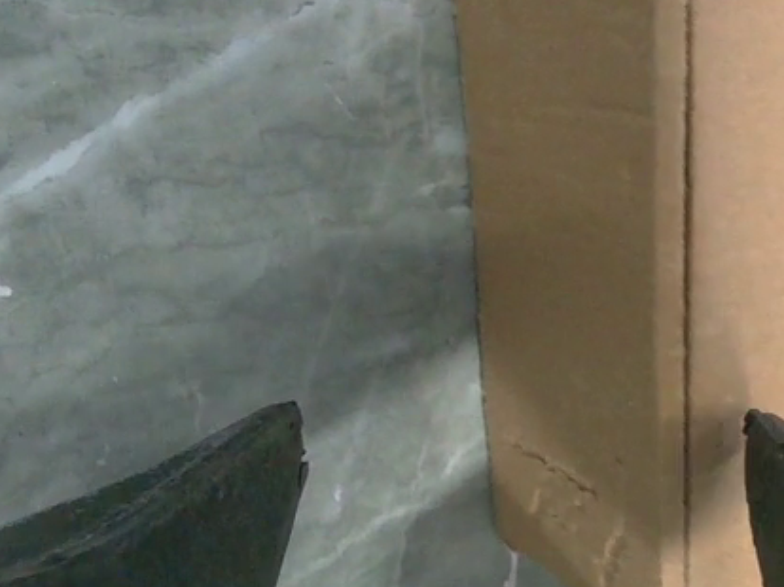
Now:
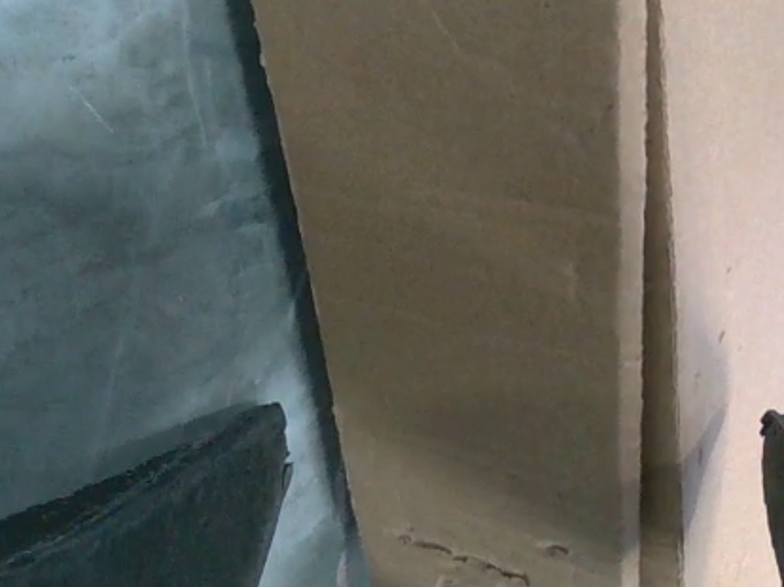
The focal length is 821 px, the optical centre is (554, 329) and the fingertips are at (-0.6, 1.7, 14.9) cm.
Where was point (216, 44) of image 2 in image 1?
[444, 58]
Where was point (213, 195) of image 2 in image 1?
[429, 179]
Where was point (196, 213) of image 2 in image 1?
[414, 191]
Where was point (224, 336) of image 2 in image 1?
[426, 295]
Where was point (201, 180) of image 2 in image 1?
[421, 166]
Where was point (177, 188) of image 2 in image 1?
[400, 169]
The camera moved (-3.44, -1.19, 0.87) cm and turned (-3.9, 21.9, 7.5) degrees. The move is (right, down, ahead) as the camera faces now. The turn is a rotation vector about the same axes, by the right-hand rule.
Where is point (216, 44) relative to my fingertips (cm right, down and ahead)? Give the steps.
Match in image 1: (444, 58)
Lens distortion: small
Without the rotation = (444, 58) rotated by (3.9, -21.9, -7.5) degrees = (33, -10)
Parallax in x = 33 − 216 = -183 px
Pixels from centre = 33 − 554 = -521 px
Depth = (focal length × move right − pixels from centre × move ahead) ÷ parallax = (821 × (-3.44) − (-521) × 0.87) ÷ (-183) = (-2824.24 − (-453.27)) ÷ (-183) = -2370.97 ÷ (-183) = 13.0 cm
Right of the camera = (x − centre x) × depth ÷ focal length = (216 − 554) × 13.0 ÷ 821 = -5.4 cm
Down from the camera = (y − centre y) × depth ÷ focal length = (44 − 329) × 13.0 ÷ 821 = -4.5 cm
Offset = (right, down, depth) − fingertips = (-5.4, -4.5, 13.0) − (-0.6, 1.7, 14.9) = (-4.8, -6.2, -1.9) cm
Would closing now pinch that exact spot? no
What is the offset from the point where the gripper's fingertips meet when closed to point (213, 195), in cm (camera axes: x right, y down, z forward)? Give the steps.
Match in image 1: (429, 179)
Lens distortion: small
Without the rotation = (429, 179) rotated by (3.9, -21.9, -7.5) degrees = (37, 136)
Parallax in x = 37 − 213 = -176 px
Pixels from centre = 37 − 554 = -517 px
Depth = (focal length × move right − pixels from centre × move ahead) ÷ parallax = (821 × (-3.44) − (-517) × 0.87) ÷ (-176) = (-2824.24 − (-449.79)) ÷ (-176) = -2374.45 ÷ (-176) = 13.5 cm
Right of the camera = (x − centre x) × depth ÷ focal length = (213 − 554) × 13.5 ÷ 821 = -5.6 cm
Down from the camera = (y − centre y) × depth ÷ focal length = (195 − 329) × 13.5 ÷ 821 = -2.2 cm
Offset = (right, down, depth) − fingertips = (-5.6, -2.2, 13.5) − (-0.6, 1.7, 14.9) = (-5.0, -3.9, -1.4) cm
Would closing now pinch that exact spot? no
